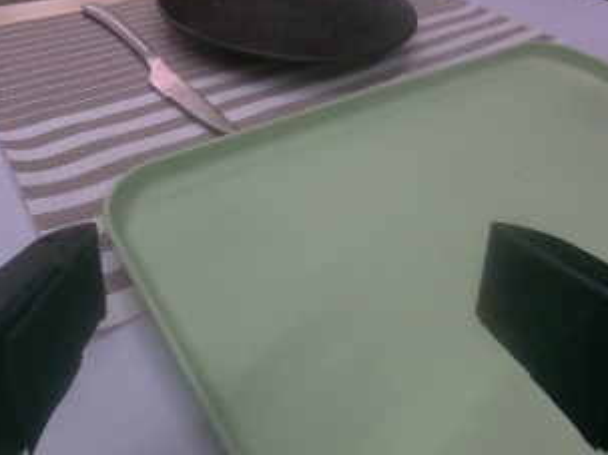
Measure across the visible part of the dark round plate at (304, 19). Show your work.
Physical span ≈ 19.4 cm
Edges: (167, 18), (416, 18)
Span in the image = 416 − 167 = 249 px
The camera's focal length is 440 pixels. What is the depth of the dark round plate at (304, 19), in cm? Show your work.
Depth = focal length × physical span ÷ span in the image = 440 × 19.4 ÷ 249 = 34.3 cm
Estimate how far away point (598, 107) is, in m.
0.307
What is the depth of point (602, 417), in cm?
6.6
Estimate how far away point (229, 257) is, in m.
0.194
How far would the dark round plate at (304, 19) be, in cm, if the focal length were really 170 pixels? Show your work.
Depth = focal length × physical span ÷ span in the image = 170 × 19.4 ÷ 249 = 13.2 cm
